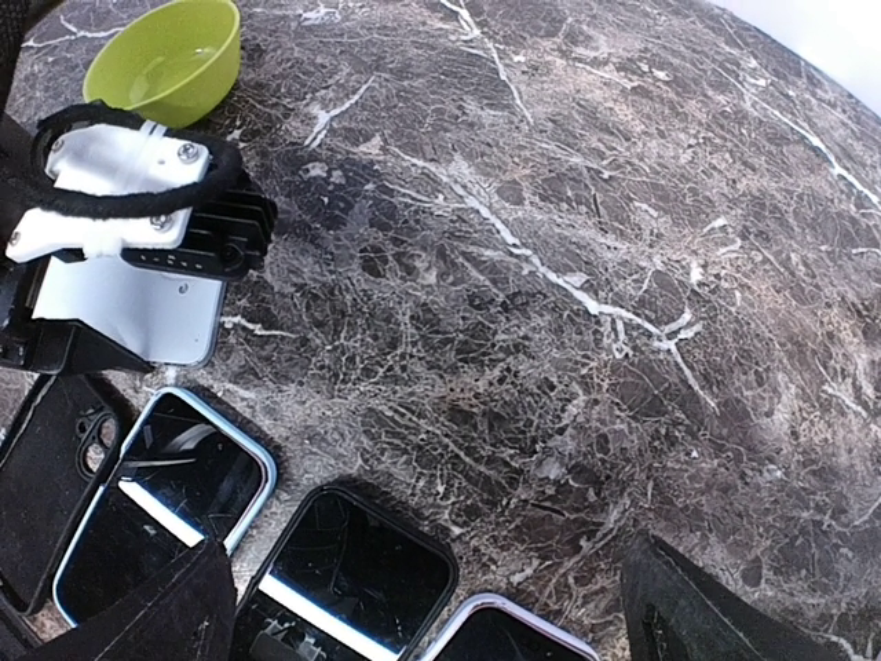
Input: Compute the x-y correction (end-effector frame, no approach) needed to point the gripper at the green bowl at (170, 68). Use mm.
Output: left: 188 and up: 143
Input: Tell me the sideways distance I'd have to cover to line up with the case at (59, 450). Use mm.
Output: left: 206
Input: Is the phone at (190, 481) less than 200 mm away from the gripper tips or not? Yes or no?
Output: yes
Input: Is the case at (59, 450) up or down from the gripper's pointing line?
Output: down
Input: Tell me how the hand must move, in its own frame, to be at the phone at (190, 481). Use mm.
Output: left: 110, down: 58 and forward: 81
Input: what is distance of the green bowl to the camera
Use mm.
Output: 269
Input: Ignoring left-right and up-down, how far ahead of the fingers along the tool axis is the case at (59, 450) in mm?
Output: 90
